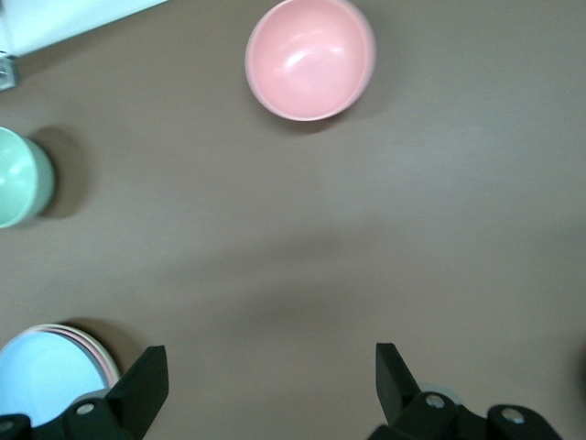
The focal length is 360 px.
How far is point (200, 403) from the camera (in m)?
0.488
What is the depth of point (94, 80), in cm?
49.1
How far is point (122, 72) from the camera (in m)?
0.483
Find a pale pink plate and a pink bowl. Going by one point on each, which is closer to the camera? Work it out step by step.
Pale pink plate: at (97, 354), depth: about 48.0 cm
Pink bowl: at (309, 60), depth: about 42.4 cm
Comparison: 42.4 < 48.0
Closer: pink bowl
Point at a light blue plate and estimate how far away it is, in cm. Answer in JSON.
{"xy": [41, 371], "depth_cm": 49.8}
